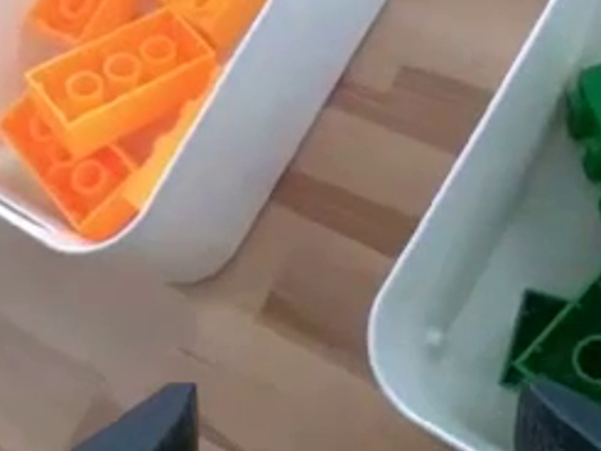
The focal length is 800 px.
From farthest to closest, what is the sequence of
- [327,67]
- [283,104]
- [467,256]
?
[327,67], [283,104], [467,256]

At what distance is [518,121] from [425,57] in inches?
3.39

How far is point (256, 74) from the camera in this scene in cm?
25.3

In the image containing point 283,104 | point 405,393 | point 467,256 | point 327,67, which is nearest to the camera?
point 405,393

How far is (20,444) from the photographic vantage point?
12.33 inches

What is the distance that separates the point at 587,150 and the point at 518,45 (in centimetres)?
6.0

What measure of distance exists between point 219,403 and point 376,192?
0.327 ft

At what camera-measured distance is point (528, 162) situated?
0.280 meters

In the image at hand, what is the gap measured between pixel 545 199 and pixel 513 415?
0.076 metres

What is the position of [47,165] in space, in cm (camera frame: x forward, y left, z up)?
(32.0, 10.2, 2.4)

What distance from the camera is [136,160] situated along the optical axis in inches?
12.14

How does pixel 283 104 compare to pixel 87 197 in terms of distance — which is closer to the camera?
pixel 283 104

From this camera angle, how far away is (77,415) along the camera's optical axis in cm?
31.1

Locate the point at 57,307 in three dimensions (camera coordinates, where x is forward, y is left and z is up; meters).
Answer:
(0.328, 0.101, -0.034)

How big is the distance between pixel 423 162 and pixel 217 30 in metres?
0.097

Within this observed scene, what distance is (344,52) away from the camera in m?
0.313

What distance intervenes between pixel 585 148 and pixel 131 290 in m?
0.180

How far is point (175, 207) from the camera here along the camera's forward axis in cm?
24.6

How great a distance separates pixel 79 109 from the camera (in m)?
0.301

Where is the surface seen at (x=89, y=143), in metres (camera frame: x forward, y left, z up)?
(0.301, 0.080, 0.031)

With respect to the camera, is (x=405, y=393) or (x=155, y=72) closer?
(x=405, y=393)

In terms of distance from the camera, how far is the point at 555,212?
0.924 feet
